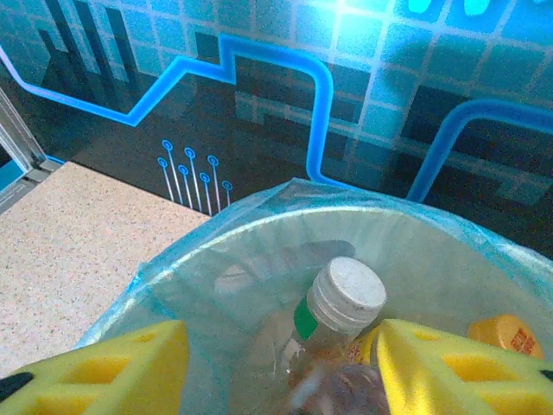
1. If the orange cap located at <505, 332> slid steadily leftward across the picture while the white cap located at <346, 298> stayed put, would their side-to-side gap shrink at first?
yes
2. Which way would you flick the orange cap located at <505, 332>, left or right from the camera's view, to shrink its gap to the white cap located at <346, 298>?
left
